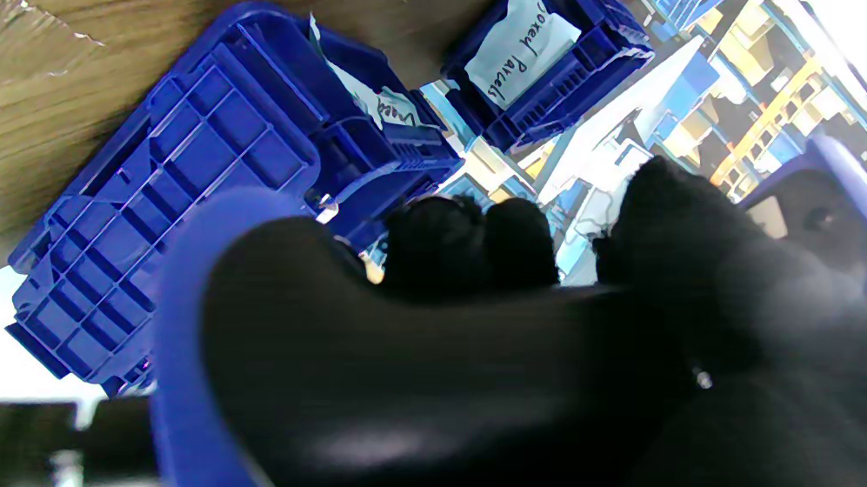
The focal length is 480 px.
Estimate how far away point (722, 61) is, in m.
1.075
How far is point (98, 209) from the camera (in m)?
0.292
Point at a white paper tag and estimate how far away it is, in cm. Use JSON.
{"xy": [533, 36], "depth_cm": 54.0}
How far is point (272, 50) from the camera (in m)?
0.278
